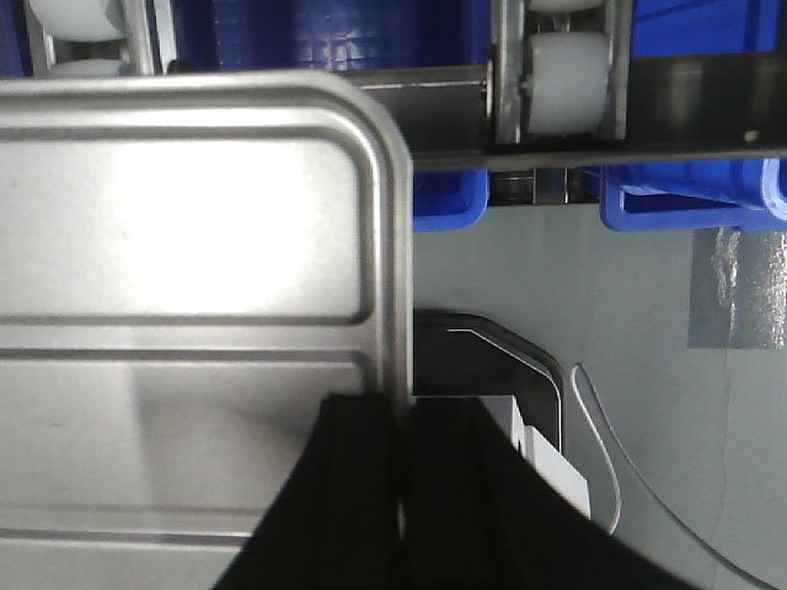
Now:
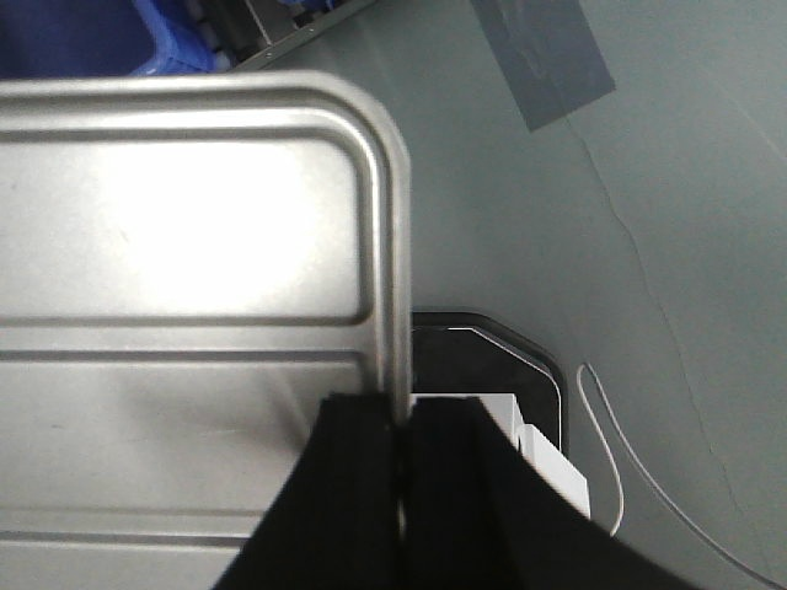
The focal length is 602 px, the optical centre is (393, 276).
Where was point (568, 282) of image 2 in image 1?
[568, 283]
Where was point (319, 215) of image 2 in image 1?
[323, 214]
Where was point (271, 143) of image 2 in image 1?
[276, 141]
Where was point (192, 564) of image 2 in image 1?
[190, 562]
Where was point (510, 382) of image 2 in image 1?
[510, 384]
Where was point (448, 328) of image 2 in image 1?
[447, 330]
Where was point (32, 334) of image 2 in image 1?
[34, 329]
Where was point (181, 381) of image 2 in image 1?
[182, 378]
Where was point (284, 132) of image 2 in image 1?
[290, 130]
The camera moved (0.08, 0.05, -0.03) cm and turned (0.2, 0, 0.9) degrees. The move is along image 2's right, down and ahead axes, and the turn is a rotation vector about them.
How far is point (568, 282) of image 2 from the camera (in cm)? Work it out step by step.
Same point in image 1: (568, 283)
Lens distortion: small
Without the rotation = (568, 283) rotated by (-0.2, 0, -0.9) degrees = (568, 282)
Shift in x = 568 - 568 = 0 px, too small to triangulate
Estimated depth ~ 94.7 cm
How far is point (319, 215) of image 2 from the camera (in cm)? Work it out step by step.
Same point in image 1: (323, 214)
Lens distortion: small
Without the rotation = (323, 214) rotated by (-0.2, 0, -0.9) degrees = (322, 217)
Shift in x = 322 - 319 = 3 px, too small to triangulate
Estimated depth ~ 11.6 cm
